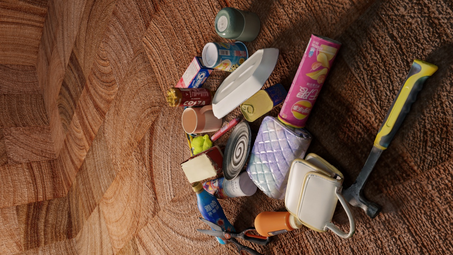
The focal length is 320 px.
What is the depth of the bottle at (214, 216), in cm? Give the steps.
Endpoints: (192, 184), (227, 243)
Actual size ≈ 21.0 cm
Size in the image = √((227 - 192)² + (243 - 184)²) = 69 px
Distance = focal length · actual size / size in the image = 320 · 21.0 / 69 = 97.4 cm
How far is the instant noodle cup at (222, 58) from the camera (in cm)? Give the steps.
Endpoints: (202, 57), (248, 56)
Actual size ≈ 13.6 cm
Size in the image = √((248 - 202)² + (57 - 56)²) = 46 px
Distance = focal length · actual size / size in the image = 320 · 13.6 / 46 = 94.6 cm
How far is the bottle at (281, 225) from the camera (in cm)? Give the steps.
Endpoints: (255, 229), (296, 218)
Actual size ≈ 11.2 cm
Size in the image = √((296 - 255)² + (229 - 218)²) = 42 px
Distance = focal length · actual size / size in the image = 320 · 11.2 / 42 = 85.3 cm
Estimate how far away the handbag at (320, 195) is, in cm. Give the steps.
Endpoints: (317, 155), (317, 231)
Actual size ≈ 17.3 cm
Size in the image = 231 - 155 = 76 px
Distance = focal length · actual size / size in the image = 320 · 17.3 / 76 = 72.8 cm
